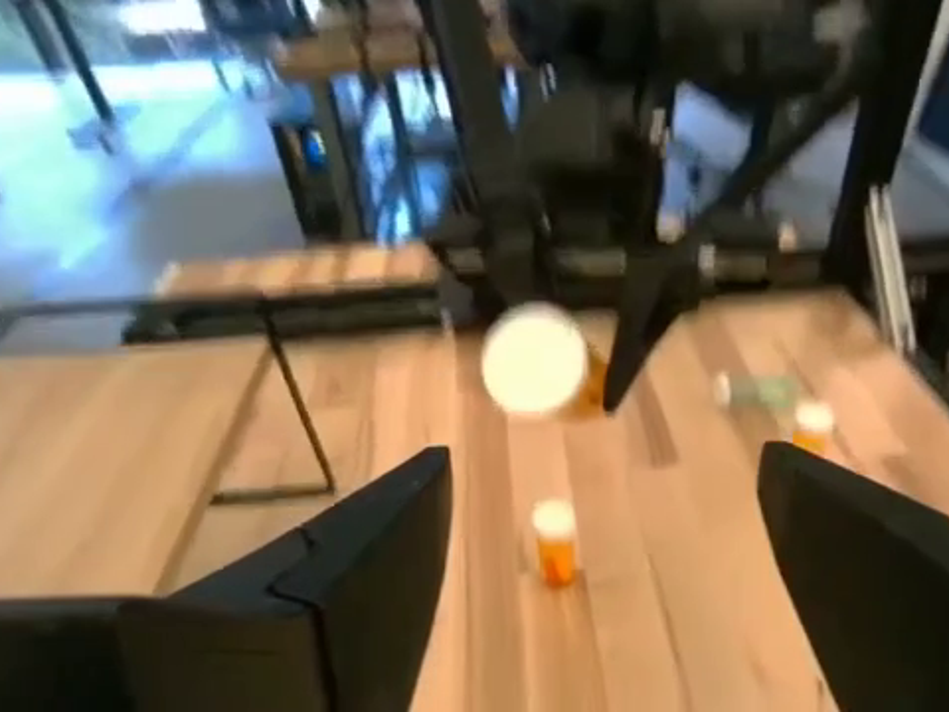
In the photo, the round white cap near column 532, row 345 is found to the left of the gripper.
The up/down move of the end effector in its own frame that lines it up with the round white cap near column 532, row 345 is 3 centimetres down.
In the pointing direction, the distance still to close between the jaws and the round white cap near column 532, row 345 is 15 centimetres.
